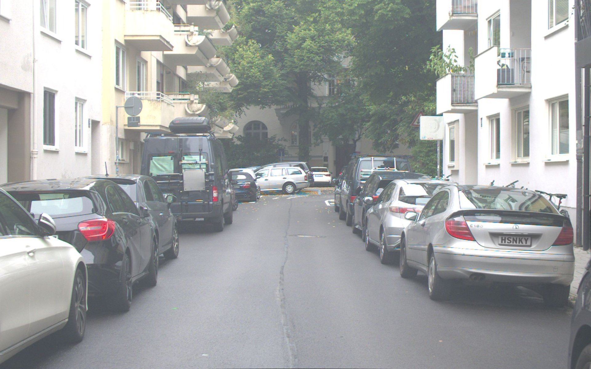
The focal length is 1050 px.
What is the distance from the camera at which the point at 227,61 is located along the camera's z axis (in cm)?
5139

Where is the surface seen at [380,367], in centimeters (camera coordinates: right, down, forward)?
(69, 147, 835)

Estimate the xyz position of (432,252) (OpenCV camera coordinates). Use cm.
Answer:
(180, 92, 1365)

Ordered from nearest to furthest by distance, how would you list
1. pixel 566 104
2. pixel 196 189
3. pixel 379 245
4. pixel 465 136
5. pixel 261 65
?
1. pixel 379 245
2. pixel 566 104
3. pixel 196 189
4. pixel 465 136
5. pixel 261 65

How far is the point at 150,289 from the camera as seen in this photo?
1366 cm

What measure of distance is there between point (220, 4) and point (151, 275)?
3971cm

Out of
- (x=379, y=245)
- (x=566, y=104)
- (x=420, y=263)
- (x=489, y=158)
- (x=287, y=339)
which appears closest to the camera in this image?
(x=287, y=339)

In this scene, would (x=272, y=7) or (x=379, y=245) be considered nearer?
(x=379, y=245)

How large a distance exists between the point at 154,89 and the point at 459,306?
28.1 metres

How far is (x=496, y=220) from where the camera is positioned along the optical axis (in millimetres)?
12571

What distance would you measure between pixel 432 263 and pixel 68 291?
259 inches

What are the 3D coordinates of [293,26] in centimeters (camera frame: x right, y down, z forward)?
(-3, -1018, 7023)

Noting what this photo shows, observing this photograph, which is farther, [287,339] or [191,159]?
[191,159]

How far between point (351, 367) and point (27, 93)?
1682 cm

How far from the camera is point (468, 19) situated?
30895 millimetres

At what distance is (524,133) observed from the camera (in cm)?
2630

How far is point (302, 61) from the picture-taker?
7006 cm

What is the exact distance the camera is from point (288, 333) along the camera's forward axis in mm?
9890

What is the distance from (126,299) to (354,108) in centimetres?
6108

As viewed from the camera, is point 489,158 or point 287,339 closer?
point 287,339

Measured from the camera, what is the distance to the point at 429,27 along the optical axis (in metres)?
46.5

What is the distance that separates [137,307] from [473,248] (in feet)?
12.9

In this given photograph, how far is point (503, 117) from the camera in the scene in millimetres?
29210
